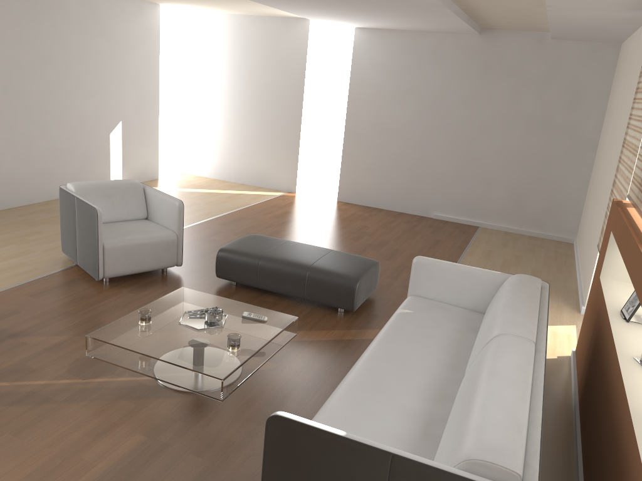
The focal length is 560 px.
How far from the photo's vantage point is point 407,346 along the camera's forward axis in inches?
125

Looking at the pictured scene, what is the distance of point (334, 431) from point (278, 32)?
7.45 meters

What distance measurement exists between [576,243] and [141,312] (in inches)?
227

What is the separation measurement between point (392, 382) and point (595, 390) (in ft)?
3.49

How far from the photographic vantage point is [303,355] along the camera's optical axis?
3.74 metres

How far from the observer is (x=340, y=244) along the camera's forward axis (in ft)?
20.7

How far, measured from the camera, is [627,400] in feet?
6.98

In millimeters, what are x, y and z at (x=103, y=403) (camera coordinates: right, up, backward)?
(-1180, -884, -3020)

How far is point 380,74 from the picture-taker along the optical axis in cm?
784

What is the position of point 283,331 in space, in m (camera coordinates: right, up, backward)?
(-0.23, -0.56, -3.41)

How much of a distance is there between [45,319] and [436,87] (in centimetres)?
574

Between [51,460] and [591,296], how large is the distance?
3.39 metres

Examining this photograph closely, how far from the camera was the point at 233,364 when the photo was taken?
2949 millimetres

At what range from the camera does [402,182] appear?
318 inches

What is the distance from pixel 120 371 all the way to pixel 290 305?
1539mm

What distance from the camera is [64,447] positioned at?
2.65m

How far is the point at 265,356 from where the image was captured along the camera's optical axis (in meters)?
3.23

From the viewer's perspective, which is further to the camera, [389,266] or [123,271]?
[389,266]

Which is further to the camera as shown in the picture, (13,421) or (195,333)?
(195,333)

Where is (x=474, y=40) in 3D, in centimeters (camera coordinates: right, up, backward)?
(201, 262, -727)

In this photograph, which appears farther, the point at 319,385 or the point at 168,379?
the point at 319,385

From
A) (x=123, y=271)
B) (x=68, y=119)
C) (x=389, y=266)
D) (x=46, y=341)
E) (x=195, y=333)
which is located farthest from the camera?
(x=68, y=119)

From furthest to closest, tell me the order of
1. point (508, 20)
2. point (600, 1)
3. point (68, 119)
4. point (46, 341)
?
point (68, 119)
point (508, 20)
point (600, 1)
point (46, 341)
